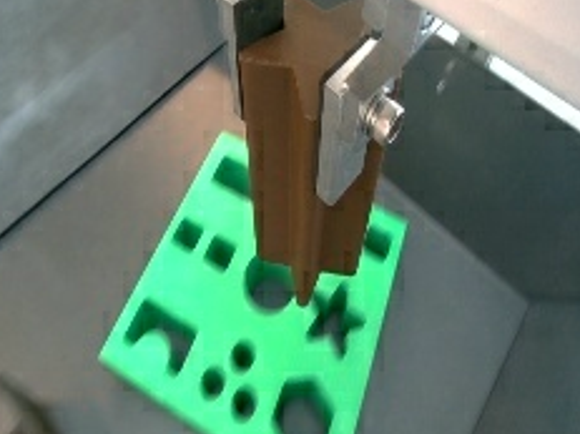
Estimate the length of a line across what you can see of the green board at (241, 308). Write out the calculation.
Real size ≈ 22.5 cm
Edge pixels: (151, 263), (367, 371)
Size in pixels = √((367 − 151)² + (371 − 263)²) = 241 px
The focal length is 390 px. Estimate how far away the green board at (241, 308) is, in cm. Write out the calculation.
Distance from the camera = focal length × real size / size in pixels = 390 × 22.5 / 241 = 36.4 cm
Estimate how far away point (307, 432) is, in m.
0.377
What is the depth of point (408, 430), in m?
0.382
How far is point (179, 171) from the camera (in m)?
0.511
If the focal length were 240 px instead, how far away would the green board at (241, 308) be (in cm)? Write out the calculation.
Distance from the camera = focal length × real size / size in pixels = 240 × 22.5 / 241 = 22.4 cm
